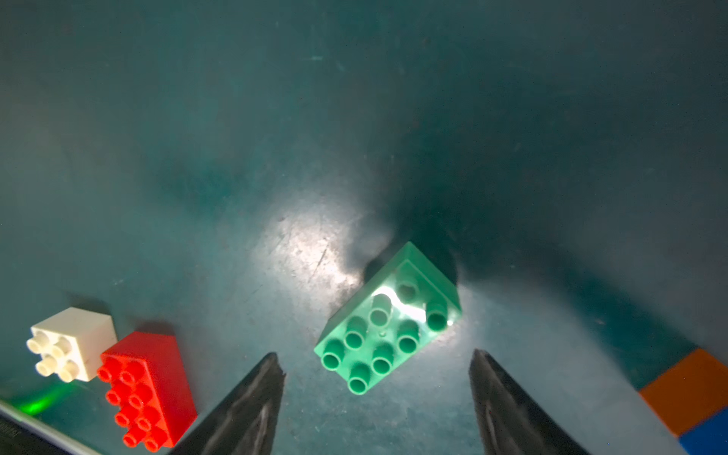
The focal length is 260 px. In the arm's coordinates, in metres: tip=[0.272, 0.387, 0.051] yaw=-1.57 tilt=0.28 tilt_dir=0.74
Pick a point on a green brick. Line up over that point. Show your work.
Green brick: at (403, 308)
Going straight down, the gripper lands at: (376, 341)
Error right in the picture ≈ 0.011 m
Error up in the picture ≈ 0.015 m
Picture right, in the arm's axes = (cos(yaw), sin(yaw)) = (cos(-1.57), sin(-1.57)) = (0.001, -1.000)
Picture up, in the arm's axes = (-sin(yaw), cos(yaw)) = (1.000, 0.001)
Move = error right × picture right + error up × picture up = 0.011 × (0.001, -1.000) + 0.015 × (1.000, 0.001) = (0.015, -0.011) m
Goal = tip + move = (0.272, 0.387) + (0.015, -0.011) = (0.287, 0.376) m
Length of the move = √(0.015² + (-0.011)²) = 0.019 m
Lined up before moving (within 0.02 m)? 0.019 < 0.02, so yes
